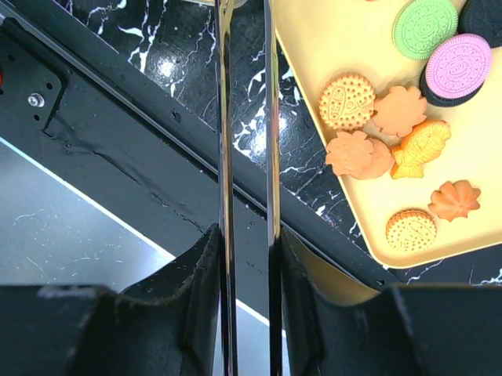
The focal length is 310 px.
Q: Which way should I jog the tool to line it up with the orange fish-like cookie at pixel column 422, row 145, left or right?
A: Right.
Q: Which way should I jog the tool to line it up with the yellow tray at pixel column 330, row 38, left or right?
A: Right.
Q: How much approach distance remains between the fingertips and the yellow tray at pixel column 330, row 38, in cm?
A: Approximately 17.4 centimeters.
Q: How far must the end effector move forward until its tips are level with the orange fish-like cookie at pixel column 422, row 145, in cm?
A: Approximately 11.6 centimeters.
